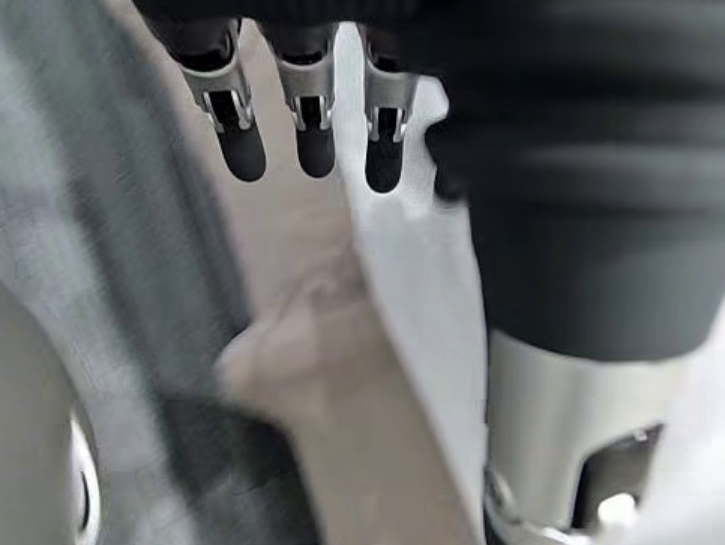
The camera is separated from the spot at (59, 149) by 57.6 centimetres.
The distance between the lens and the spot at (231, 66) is 13.1 centimetres.
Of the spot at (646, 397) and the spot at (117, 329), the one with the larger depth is the spot at (117, 329).
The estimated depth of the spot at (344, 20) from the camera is 6.7 centimetres.
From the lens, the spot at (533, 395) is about 6.5 centimetres away.
